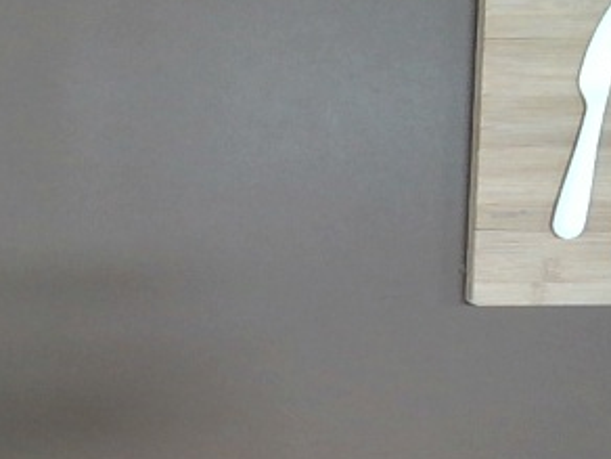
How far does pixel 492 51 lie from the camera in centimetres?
58.5

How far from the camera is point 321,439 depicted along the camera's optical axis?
60.4cm

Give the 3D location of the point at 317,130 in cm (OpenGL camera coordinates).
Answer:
(0.7, 6.8, -59.0)

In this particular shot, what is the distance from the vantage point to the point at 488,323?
2.011ft

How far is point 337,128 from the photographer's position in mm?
592

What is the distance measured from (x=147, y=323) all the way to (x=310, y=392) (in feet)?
0.43

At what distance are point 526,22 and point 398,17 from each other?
86mm

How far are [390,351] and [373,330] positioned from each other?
0.02 metres

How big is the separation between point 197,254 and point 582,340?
0.29 meters

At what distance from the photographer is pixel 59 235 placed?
573 millimetres

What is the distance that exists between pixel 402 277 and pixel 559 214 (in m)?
0.12

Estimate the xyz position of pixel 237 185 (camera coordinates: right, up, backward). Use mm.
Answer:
(-50, 30, -586)

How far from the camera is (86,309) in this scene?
579mm

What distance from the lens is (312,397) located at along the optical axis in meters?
0.60

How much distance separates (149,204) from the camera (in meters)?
0.58

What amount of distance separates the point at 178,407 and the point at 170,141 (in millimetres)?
195

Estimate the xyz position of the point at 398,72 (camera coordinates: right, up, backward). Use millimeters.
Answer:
(64, 109, -594)

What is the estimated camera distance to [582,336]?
2.039 feet
